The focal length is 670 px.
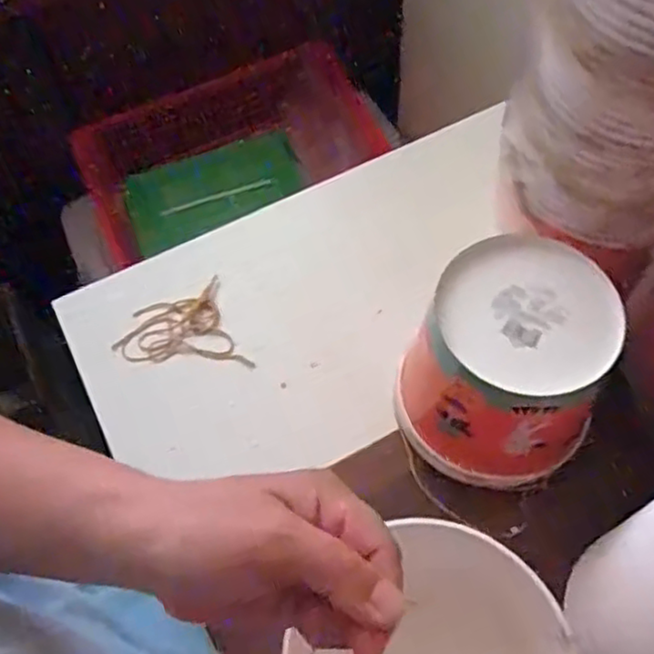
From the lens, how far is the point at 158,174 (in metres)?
1.047

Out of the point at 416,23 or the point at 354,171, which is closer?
the point at 354,171

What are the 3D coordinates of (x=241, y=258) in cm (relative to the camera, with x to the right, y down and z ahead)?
(-8.7, -7.1, 69.1)

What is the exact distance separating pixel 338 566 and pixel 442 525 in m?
0.168

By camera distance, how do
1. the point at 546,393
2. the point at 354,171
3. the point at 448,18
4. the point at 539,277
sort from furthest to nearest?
the point at 448,18 → the point at 354,171 → the point at 539,277 → the point at 546,393

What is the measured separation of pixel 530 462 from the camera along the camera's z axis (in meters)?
0.532

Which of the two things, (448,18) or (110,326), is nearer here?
(110,326)

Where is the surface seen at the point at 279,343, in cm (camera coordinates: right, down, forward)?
(-4.6, 1.6, 64.4)

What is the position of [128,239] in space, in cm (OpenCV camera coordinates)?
(-32.8, -14.6, 111.5)

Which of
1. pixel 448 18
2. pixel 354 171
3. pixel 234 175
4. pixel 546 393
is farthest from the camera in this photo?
pixel 448 18

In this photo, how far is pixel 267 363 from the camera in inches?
24.97

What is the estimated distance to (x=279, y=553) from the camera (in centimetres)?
24.9

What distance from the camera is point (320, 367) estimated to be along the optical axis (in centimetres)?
62.7

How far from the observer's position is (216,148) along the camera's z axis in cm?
103.5

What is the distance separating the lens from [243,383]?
62.5 centimetres

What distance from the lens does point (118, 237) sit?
1106mm

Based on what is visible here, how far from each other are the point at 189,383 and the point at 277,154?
21.47 inches

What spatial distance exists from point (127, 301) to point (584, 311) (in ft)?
1.390

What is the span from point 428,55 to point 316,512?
4.499 feet

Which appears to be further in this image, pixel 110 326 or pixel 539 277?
pixel 110 326

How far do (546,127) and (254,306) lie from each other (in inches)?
12.45

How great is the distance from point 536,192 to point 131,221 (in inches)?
29.26

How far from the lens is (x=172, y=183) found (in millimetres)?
1057
